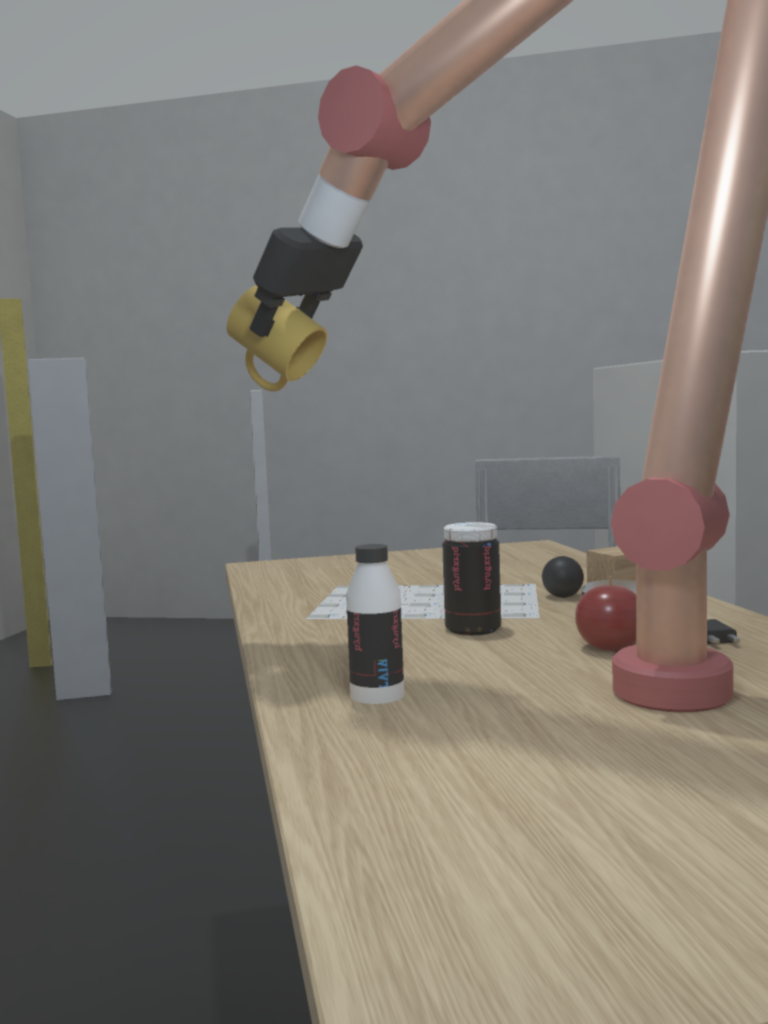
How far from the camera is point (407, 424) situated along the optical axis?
13.645 ft

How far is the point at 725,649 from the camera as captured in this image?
94.0 centimetres

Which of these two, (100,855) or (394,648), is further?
(100,855)

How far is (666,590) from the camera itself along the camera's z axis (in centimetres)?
76.6

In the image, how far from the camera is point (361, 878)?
1.674ft

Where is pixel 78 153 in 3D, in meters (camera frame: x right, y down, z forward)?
(-1.485, -1.742, 4.343)

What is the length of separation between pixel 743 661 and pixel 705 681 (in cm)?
17.0

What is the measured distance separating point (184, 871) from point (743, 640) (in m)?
1.49

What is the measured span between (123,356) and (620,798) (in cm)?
419.8

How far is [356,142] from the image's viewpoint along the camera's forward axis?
858mm

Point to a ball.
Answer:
(562,576)

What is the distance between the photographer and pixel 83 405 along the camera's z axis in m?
3.17

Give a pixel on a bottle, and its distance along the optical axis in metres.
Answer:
(374, 629), 0.803 metres

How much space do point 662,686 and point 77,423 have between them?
2.80m

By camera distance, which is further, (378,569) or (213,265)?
(213,265)

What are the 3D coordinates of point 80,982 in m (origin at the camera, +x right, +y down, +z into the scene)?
(-0.551, 0.854, 1.623)

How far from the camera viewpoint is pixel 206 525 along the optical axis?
4.44 metres

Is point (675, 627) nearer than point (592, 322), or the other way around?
point (675, 627)

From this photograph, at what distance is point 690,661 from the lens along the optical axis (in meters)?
0.77
